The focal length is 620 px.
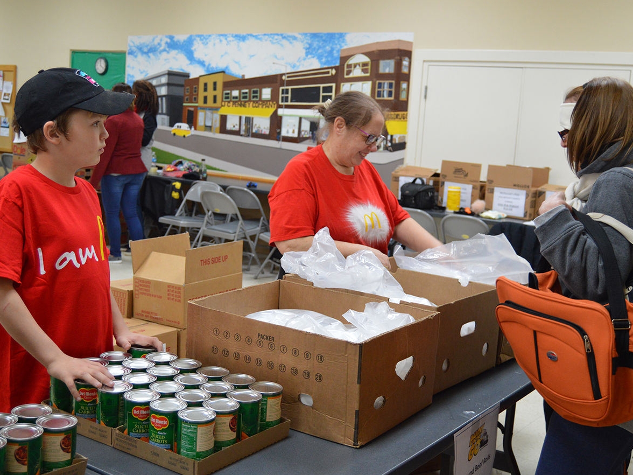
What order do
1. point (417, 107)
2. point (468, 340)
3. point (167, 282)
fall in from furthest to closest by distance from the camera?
point (417, 107) → point (167, 282) → point (468, 340)

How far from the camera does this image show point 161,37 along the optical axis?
7713 mm

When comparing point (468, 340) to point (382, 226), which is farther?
point (382, 226)

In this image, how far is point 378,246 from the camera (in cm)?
238

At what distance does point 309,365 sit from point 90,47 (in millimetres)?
8293

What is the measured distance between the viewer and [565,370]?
4.50 ft

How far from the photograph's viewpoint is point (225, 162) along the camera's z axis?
743cm

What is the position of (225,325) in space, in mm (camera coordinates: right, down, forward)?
(-211, 203, 1436)

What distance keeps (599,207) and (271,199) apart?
3.90ft

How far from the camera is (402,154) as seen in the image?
6.37 m

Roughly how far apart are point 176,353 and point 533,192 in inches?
153

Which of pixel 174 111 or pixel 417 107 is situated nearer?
pixel 417 107

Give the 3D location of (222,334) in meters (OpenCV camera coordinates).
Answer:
(-0.22, 0.23, 1.45)

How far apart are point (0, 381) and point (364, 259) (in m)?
1.00

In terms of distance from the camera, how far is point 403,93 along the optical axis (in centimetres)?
623

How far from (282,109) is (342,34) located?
3.50 feet

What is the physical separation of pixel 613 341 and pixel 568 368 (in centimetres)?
12

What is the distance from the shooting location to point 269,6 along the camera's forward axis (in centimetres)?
690

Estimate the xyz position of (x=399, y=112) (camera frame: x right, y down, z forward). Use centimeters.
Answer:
(84, -127, 628)

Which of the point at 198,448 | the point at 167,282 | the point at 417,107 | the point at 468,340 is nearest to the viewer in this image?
the point at 198,448

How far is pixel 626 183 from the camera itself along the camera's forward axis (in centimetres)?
138

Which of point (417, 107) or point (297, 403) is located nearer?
point (297, 403)

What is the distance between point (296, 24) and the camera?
6745 millimetres
